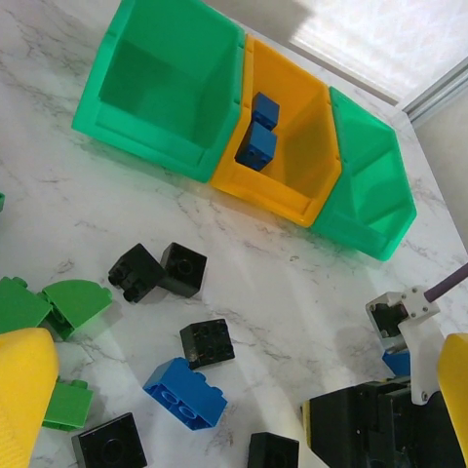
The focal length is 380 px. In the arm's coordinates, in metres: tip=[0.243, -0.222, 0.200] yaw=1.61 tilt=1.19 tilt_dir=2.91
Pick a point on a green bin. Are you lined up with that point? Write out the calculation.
Green bin: pixel (162, 88)
Where the gripper would land if it went straight down: (79, 419)
Offset right in the image ~ 0.011 m
Offset up in the image ~ 0.324 m
Image right, in the arm's axes = (cos(yaw), sin(yaw)) = (cos(1.61), sin(1.61)) = (-0.039, 0.999)
Image up, in the arm's axes = (-sin(yaw), cos(yaw)) = (-0.999, -0.039)
Move = offset right * image right + offset up * image up = 0.011 * (-0.039, 0.999) + 0.324 * (-0.999, -0.039) = (-0.324, -0.002) m
New position = tip + move = (0.243, -0.222) + (-0.324, -0.002) = (-0.081, -0.224) m
Distance to move = sqrt((-0.324)**2 + (-0.002)**2) = 0.324 m
Lined up (within 0.02 m)? 0.324 >= 0.02, so no
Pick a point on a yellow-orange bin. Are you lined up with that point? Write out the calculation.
Yellow-orange bin: pixel (308, 127)
Where the gripper would land if it went straight down: (79, 419)
Offset right in the image ~ 0.174 m
Offset up in the image ~ 0.324 m
Image right, in the arm's axes = (cos(yaw), sin(yaw)) = (cos(1.61), sin(1.61)) = (-0.039, 0.999)
Image up, in the arm's axes = (-sin(yaw), cos(yaw)) = (-0.999, -0.039)
Move = offset right * image right + offset up * image up = 0.174 * (-0.039, 0.999) + 0.324 * (-0.999, -0.039) = (-0.330, 0.161) m
New position = tip + move = (0.243, -0.222) + (-0.330, 0.161) = (-0.087, -0.061) m
Distance to move = sqrt((-0.330)**2 + 0.161**2) = 0.367 m
Lined up (within 0.02 m)? 0.367 >= 0.02, so no
